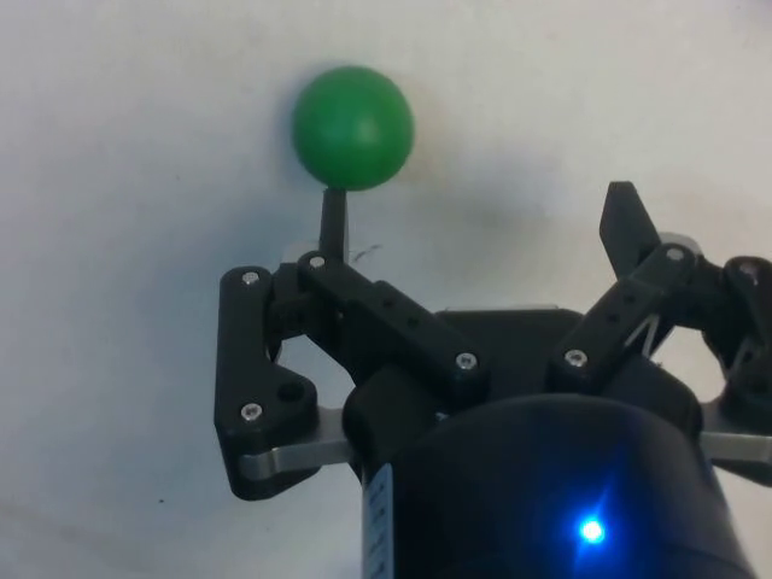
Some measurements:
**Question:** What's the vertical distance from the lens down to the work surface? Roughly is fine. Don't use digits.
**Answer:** two hundred seventy millimetres

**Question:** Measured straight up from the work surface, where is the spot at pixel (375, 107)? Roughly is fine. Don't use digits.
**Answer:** thirty-five millimetres

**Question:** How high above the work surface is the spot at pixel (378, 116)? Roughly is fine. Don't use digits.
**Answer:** thirty-seven millimetres

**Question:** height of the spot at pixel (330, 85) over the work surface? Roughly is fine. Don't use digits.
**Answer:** thirty millimetres

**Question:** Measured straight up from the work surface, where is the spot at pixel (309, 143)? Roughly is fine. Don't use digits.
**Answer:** thirty-seven millimetres

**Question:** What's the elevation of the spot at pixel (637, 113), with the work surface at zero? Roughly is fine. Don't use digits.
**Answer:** zero millimetres

